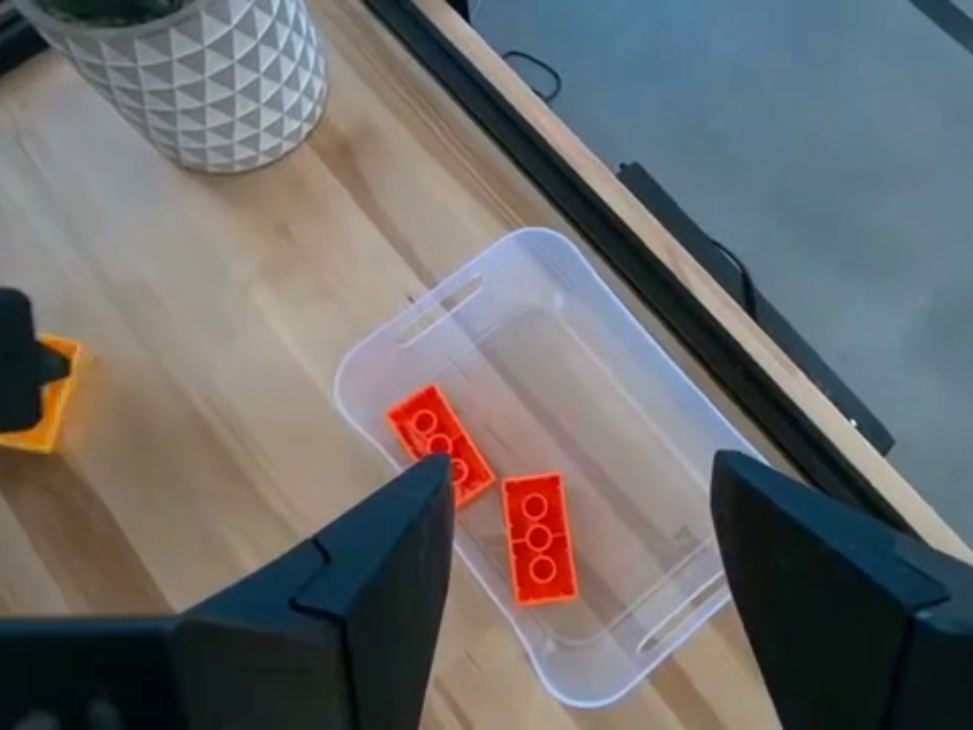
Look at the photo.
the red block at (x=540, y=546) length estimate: 2.5 inches.
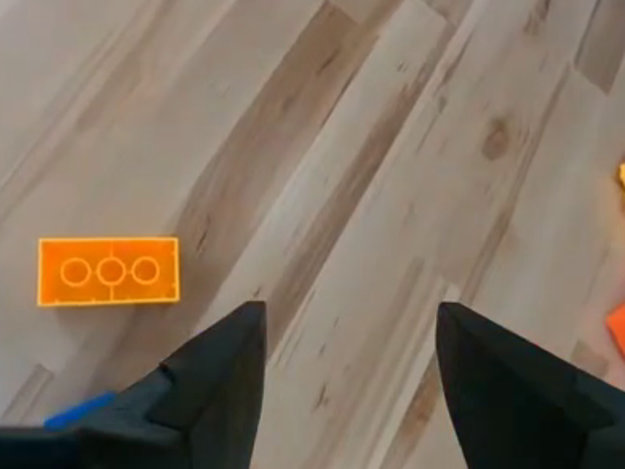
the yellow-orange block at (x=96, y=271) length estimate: 2.5 inches.
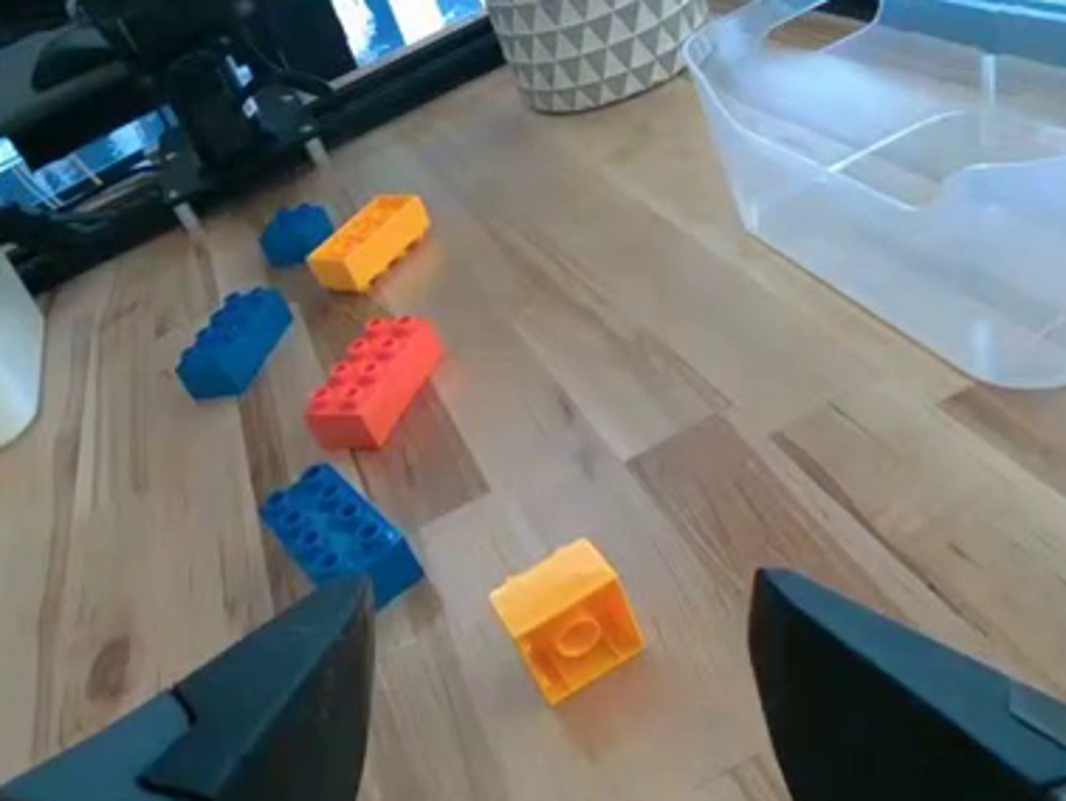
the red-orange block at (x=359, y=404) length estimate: 2.7 inches.
